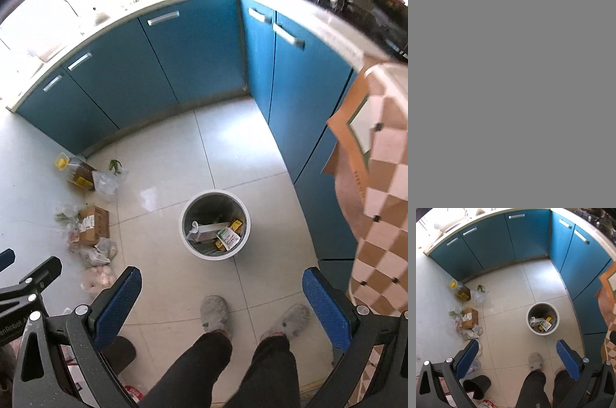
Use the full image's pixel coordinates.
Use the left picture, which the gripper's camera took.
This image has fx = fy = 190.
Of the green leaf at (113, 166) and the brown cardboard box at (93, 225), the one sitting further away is the green leaf.
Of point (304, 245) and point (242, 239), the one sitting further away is point (304, 245).
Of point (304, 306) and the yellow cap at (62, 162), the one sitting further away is the yellow cap at (62, 162).
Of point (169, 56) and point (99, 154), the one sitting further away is point (99, 154).
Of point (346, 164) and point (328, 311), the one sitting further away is point (346, 164).
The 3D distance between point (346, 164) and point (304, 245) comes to fifty-nine centimetres.
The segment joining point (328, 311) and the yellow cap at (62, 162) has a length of one hundred twenty-four centimetres.
